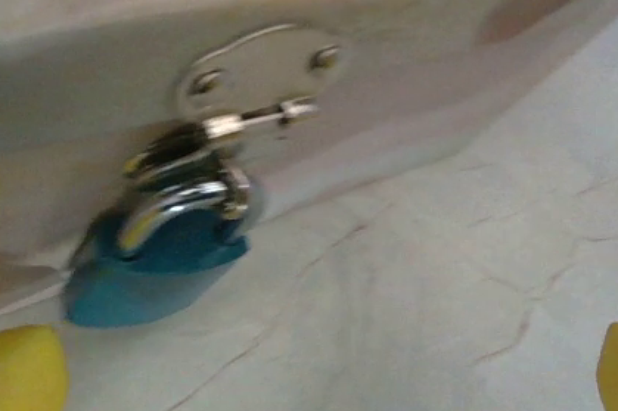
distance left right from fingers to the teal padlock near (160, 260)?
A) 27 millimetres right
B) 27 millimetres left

B) 27 millimetres left

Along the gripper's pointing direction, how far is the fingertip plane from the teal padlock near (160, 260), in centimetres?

0.6 centimetres.

